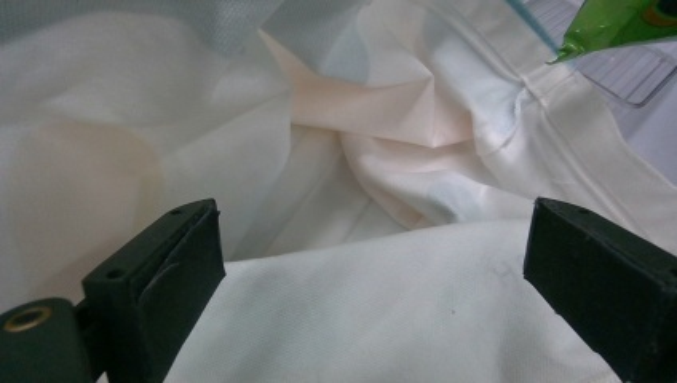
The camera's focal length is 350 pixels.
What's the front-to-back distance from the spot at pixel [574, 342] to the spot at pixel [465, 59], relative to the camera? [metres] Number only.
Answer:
0.105
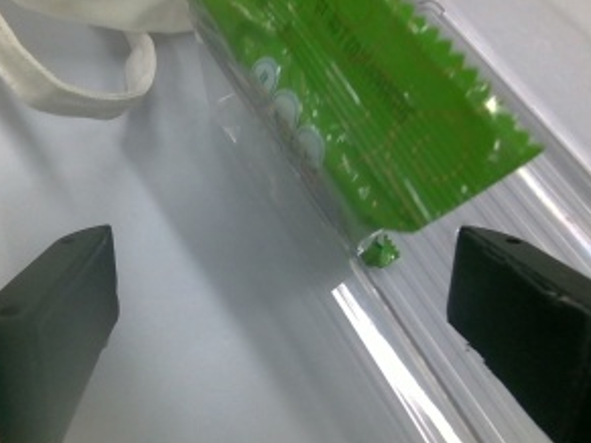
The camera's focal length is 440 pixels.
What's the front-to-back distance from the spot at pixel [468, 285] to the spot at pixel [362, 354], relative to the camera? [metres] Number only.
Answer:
0.104
